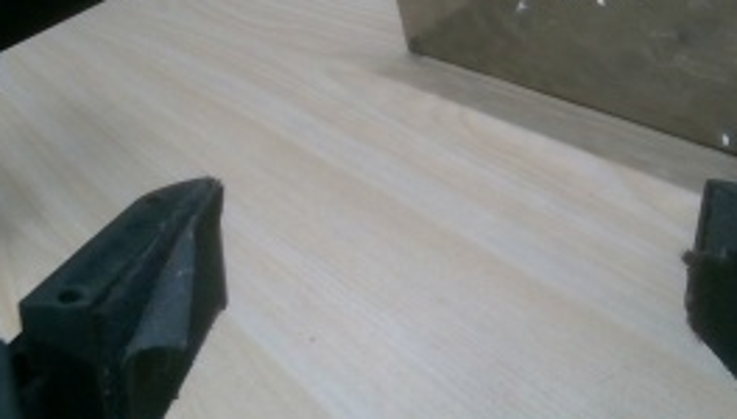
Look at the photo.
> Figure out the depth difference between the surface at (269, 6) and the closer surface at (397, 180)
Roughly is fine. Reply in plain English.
0.17 m farther.
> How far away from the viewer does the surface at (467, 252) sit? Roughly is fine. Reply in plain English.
Maybe 0.23 m.
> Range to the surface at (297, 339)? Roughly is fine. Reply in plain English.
About 0.22 m.
